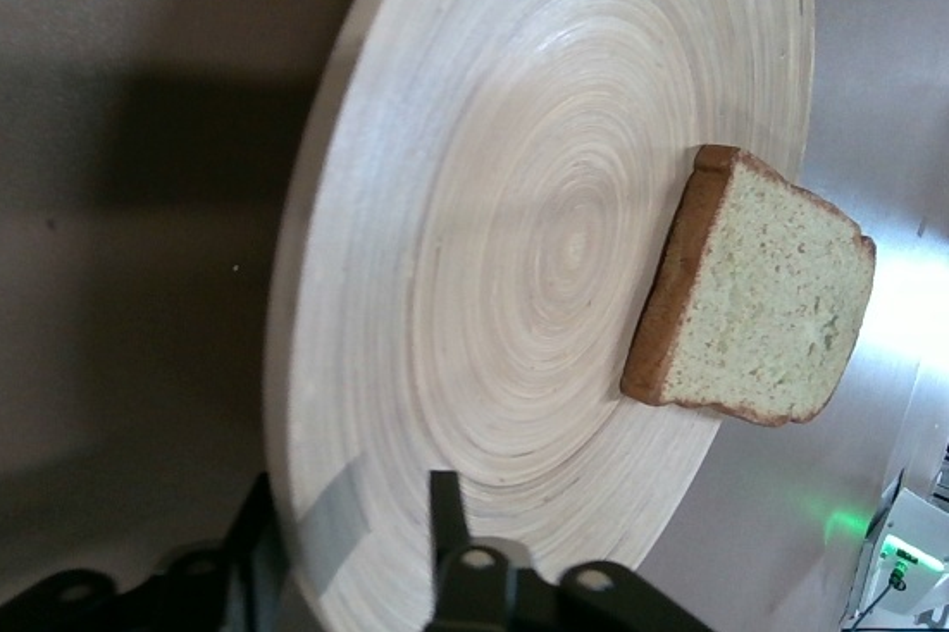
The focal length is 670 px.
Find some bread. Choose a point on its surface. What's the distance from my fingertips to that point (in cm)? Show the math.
Where the fingertips would meet: at (361, 509), depth ~ 16.4 cm
Bread: at (748, 328), depth ~ 29.0 cm
Forward = object depth - fingertip depth = 29.0 - 16.4 = 12.6 cm
Right of the fingertips ~ 16.1 cm
Down from the fingertips ~ -3.1 cm
Total distance = sqrt(forward**2 + right**2 + down**2) = sqrt(12.6**2 + 16.1**2 + (-3.1)**2) = 20.7 cm
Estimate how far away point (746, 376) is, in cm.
29.6
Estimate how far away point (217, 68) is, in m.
0.153
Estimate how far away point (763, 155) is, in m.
0.299
